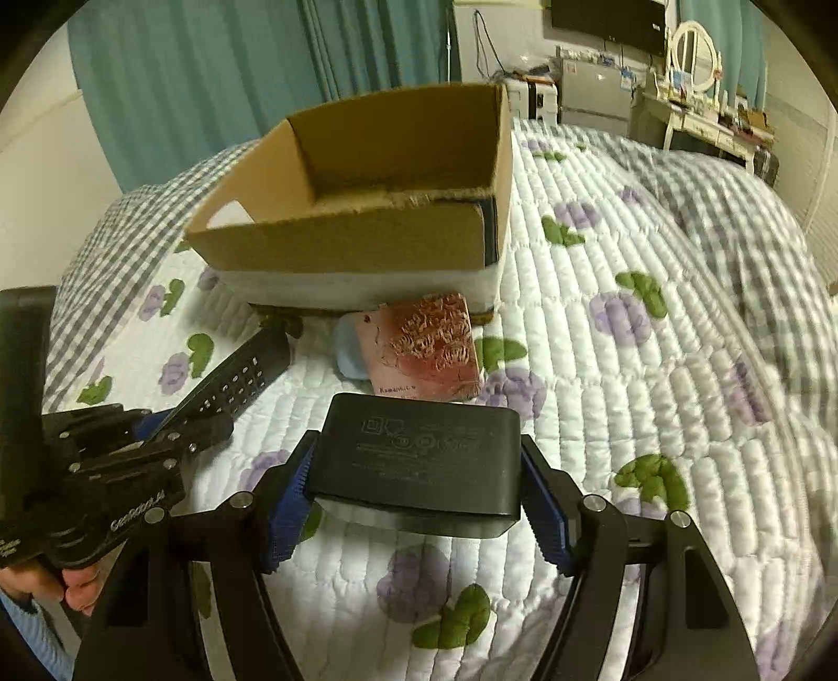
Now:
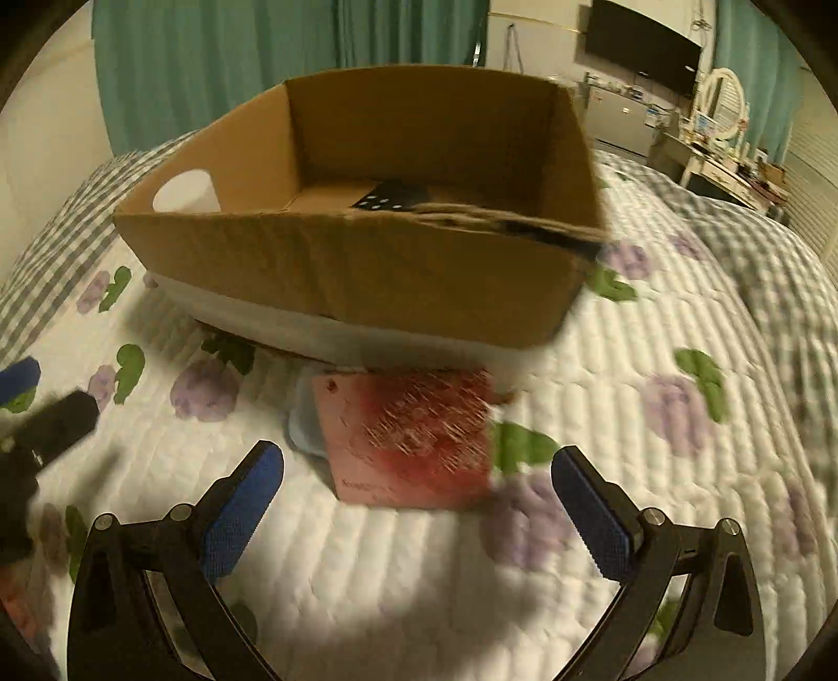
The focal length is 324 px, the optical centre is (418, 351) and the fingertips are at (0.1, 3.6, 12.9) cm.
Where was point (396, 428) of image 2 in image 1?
[411, 340]
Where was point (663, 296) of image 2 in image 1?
[608, 236]
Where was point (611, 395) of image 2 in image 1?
[564, 310]
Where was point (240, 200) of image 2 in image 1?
[269, 213]
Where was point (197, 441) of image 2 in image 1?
[268, 389]
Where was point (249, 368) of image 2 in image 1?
[300, 333]
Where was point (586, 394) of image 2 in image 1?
[544, 312]
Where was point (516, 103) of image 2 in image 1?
[466, 108]
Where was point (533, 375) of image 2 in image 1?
[502, 301]
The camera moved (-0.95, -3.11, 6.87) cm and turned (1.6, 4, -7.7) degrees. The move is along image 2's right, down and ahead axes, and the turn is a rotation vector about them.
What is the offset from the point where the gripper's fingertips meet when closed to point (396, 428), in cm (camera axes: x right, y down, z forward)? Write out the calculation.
Match in image 1: (411, 340)
Lens distortion: small
With the camera's turn undone = (411, 340) rotated by (-1.6, -4, 7.7) degrees = (389, 347)
Parallax in y = 347 - 428 = -81 px
Pixels from centre = 347 - 351 = -4 px
Depth = (focal length · move down - pixels from centre · move ahead) / parallax = (324 · (-3.11) - (-4) · 6.87) / (-81) = (-1007.64 - (-27.48)) / (-81) = -980.16 / (-81) = 12.1 cm
Right of the camera = (x - centre x) · depth / focal length = (396 - 418) · 12.1 / 324 = -0.8 cm
Down from the camera = (y - centre y) · depth / focal length = (428 - 351) · 12.1 / 324 = 2.9 cm
From the fingertips = (right, down, depth) - fingertips = (-0.8, 2.9, 12.1) - (0.1, 3.6, 12.9) = (-0.9, -0.7, -0.8) cm
Between the fingers? yes
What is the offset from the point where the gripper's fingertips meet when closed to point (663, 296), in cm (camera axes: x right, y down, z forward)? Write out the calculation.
Match in image 1: (608, 236)
Lens distortion: too large to triangulate
Estimated depth ≈ 16.4 cm
Right of the camera ≈ 16.0 cm
Down from the camera ≈ -3.6 cm
From the fingertips = (right, down, depth) - fingertips = (16.0, -3.6, 16.4) - (0.1, 3.6, 12.9) = (15.9, -7.2, 3.5) cm
Between the fingers? no
